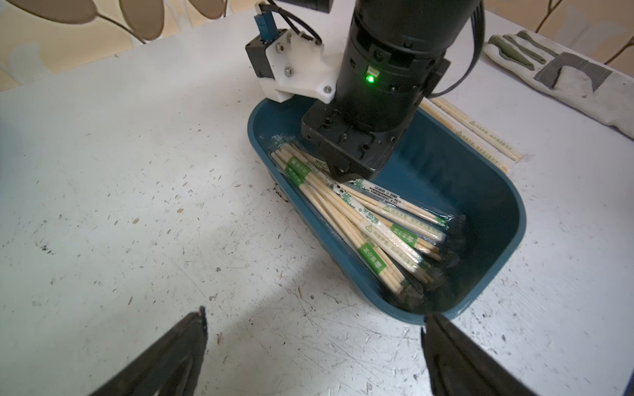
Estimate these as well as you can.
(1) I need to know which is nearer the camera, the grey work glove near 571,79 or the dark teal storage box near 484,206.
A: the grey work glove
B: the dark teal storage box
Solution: B
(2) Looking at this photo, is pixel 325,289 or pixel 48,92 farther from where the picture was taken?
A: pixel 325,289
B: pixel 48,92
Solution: B
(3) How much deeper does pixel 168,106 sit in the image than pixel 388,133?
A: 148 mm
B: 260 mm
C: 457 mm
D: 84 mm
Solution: A
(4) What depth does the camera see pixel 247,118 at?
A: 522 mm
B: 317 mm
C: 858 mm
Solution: B
